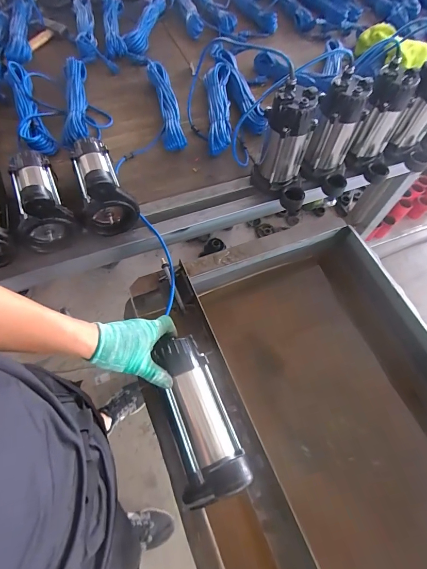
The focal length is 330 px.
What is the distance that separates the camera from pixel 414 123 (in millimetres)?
819

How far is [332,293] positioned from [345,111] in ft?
1.339

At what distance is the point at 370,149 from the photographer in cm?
82.7

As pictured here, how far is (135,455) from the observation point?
125.9cm

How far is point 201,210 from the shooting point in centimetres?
78.2

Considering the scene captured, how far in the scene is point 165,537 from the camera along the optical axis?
1122mm

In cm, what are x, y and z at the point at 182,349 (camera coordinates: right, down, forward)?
(-5.2, 10.7, 55.0)

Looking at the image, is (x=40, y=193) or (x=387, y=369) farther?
(x=387, y=369)

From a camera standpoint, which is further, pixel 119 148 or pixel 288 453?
pixel 119 148

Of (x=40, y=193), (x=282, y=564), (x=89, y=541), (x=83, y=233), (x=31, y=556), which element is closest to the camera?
(x=31, y=556)

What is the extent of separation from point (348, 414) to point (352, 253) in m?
0.370

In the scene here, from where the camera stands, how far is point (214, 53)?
0.965 metres

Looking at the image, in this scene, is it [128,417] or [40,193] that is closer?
[40,193]

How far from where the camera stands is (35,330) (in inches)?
16.13

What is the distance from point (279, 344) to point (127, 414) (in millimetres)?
735

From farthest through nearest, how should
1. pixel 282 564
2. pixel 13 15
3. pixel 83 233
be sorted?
pixel 13 15
pixel 83 233
pixel 282 564

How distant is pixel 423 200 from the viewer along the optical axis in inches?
69.13

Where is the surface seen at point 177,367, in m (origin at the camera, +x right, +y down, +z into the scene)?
(-0.060, 0.134, 0.538)

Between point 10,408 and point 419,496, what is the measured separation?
2.542ft

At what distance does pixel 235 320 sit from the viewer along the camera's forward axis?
2.735ft

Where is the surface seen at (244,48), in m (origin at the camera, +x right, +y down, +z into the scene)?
(0.104, -0.809, 1.079)

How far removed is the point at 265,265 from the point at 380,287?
0.873 ft

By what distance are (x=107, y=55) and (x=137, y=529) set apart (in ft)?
4.963
